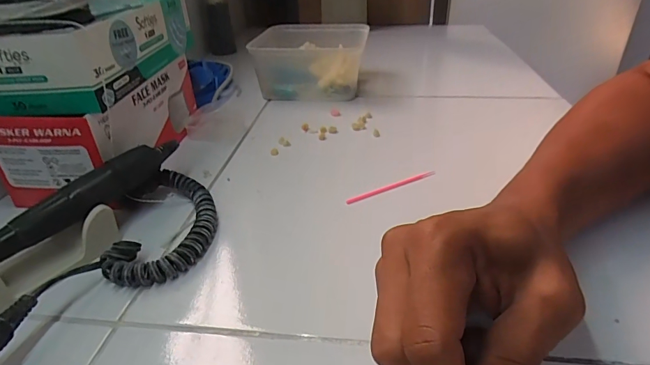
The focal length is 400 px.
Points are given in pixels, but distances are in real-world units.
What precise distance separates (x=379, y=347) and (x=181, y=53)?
1.270ft

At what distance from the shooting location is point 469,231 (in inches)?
7.09

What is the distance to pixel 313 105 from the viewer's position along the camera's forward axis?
0.55m

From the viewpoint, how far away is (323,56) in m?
0.55

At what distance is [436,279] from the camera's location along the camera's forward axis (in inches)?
6.58

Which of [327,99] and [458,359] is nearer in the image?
[458,359]

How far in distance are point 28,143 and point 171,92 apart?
0.15 m

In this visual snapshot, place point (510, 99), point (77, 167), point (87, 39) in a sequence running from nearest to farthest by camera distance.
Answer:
point (87, 39) → point (77, 167) → point (510, 99)

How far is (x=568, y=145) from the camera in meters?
0.29

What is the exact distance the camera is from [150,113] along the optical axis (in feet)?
1.29

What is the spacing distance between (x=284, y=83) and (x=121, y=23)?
247 millimetres

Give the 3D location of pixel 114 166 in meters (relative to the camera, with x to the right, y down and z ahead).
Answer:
(-0.163, -0.013, 0.308)

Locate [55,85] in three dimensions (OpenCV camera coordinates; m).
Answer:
(-0.197, -0.071, 0.292)

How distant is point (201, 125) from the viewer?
1.531 feet

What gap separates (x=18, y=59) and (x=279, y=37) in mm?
372

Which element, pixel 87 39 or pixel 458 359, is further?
pixel 87 39

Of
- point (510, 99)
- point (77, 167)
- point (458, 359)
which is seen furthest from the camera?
point (510, 99)

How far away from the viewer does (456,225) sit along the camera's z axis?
0.601 ft

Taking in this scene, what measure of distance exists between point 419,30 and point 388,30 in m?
0.09

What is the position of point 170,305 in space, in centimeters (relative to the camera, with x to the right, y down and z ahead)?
(-10.2, 8.1, 26.3)

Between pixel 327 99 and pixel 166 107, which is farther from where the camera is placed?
pixel 327 99

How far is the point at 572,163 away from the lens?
269 mm

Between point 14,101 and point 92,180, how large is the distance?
8.5 centimetres
